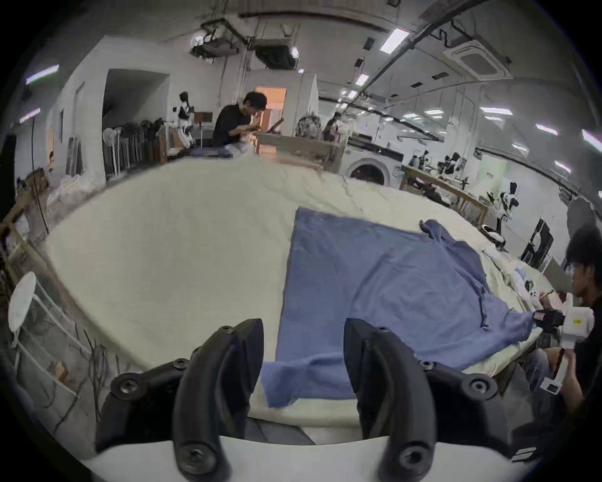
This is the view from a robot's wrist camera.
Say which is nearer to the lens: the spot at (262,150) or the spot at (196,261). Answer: The spot at (196,261) is in front.
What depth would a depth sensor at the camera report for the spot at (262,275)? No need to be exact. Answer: 29 centimeters or so.
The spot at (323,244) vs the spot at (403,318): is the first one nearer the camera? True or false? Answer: false
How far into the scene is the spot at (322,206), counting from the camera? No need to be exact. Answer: 55 centimeters from the camera.
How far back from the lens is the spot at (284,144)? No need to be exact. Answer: 158 centimeters, roughly.
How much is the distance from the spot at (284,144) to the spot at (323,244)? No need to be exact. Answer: The distance is about 155 centimeters.
